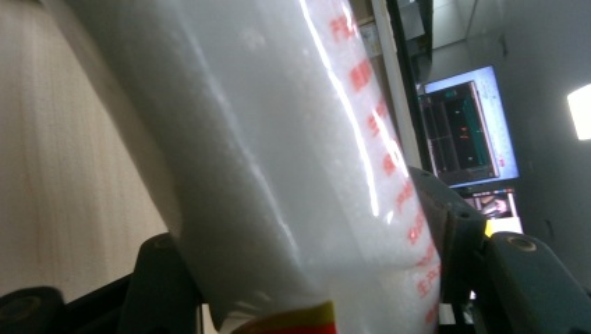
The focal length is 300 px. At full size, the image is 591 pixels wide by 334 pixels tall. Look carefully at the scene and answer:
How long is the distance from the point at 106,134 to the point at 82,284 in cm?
7.8

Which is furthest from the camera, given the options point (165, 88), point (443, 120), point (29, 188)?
point (443, 120)

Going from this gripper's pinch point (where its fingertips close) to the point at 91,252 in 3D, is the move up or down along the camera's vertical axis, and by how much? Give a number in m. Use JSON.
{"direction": "down", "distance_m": 0.035}

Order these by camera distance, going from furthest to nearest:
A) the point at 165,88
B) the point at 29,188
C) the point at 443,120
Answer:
the point at 443,120
the point at 29,188
the point at 165,88

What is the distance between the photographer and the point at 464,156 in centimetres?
223.4

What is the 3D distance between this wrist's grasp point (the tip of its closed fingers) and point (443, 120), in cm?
248.6

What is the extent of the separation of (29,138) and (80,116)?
26mm

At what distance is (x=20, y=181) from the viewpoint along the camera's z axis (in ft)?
0.420

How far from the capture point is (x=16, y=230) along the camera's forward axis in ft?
0.405

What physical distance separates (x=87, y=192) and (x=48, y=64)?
0.065 metres

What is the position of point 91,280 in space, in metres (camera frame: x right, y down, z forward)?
(-0.098, 0.055, 0.144)

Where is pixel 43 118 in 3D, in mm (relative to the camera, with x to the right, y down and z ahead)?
(-117, -22, 141)

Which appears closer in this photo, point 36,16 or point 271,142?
point 271,142

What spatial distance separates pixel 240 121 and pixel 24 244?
0.442 feet

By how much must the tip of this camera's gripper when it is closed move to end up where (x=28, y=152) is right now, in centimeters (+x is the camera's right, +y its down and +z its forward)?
(-12.6, -1.3, 2.0)

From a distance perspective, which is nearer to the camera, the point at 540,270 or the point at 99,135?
the point at 540,270

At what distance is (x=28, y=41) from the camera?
14.2cm

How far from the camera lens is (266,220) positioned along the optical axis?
0.171ft

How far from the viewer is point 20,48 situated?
0.453ft

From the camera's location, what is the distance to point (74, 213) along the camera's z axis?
144mm

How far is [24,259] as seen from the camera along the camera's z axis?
0.124m

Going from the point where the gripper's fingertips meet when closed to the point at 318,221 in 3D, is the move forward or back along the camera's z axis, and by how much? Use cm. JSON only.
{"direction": "back", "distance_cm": 5.8}

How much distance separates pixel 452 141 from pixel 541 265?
98.39 inches

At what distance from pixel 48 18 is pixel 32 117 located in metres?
0.055

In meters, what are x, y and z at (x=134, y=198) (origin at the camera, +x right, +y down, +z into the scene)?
(-0.093, 0.018, 0.174)

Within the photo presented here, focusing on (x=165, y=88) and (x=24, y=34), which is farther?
(x=24, y=34)

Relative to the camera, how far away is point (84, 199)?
0.149 m
